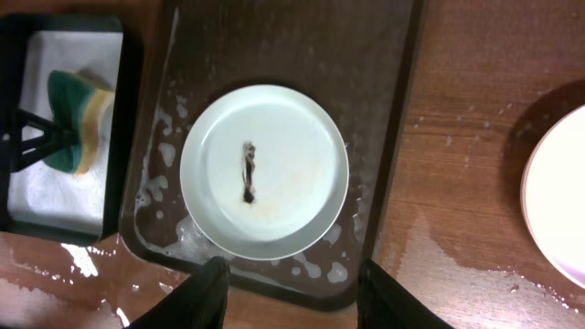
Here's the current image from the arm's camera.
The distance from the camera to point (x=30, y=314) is 39.4 cm.
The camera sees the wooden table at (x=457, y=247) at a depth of 29.8 cm.
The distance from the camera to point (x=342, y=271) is 31.8 cm.
